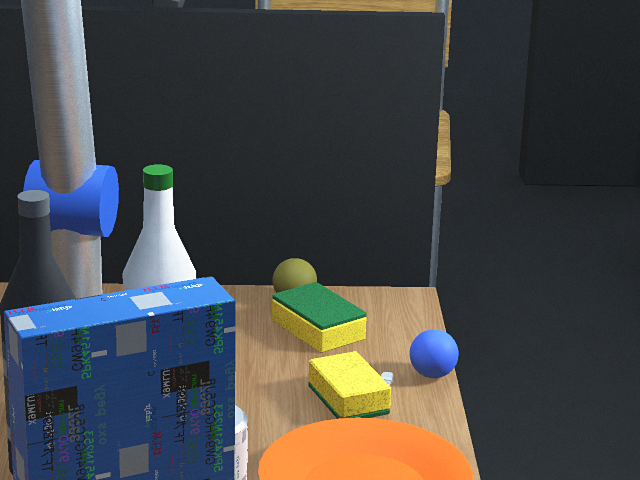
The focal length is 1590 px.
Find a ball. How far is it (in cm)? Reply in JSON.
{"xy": [433, 353], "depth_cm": 181.5}
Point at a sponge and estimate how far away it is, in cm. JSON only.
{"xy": [319, 317], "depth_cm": 190.3}
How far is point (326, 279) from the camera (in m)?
2.245
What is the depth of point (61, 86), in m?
1.728
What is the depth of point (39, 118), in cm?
175.9
